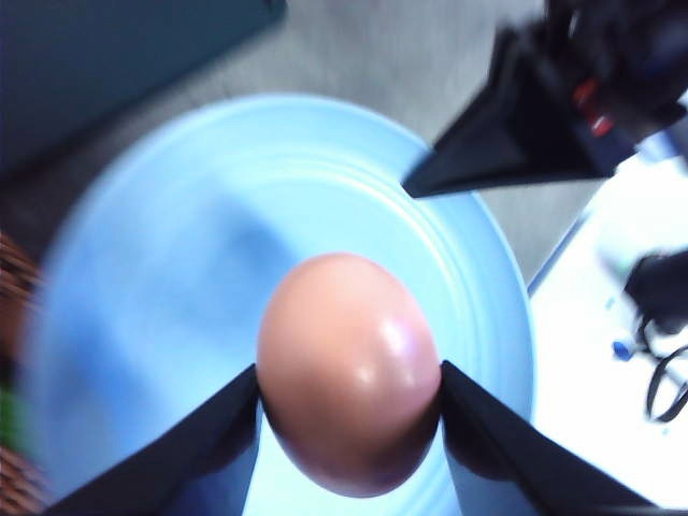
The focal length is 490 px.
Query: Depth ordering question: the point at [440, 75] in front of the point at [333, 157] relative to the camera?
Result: No.
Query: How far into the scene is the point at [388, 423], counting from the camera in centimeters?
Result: 10.0
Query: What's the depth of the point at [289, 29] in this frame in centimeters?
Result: 36.2
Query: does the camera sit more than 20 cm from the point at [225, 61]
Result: Yes.
